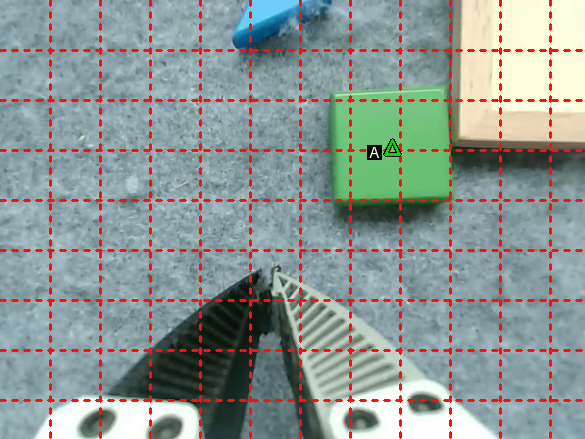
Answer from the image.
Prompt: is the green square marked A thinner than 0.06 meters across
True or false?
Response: True.

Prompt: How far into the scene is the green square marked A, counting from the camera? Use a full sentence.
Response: The picture puts the green square marked A at a depth of 0.124 meters.

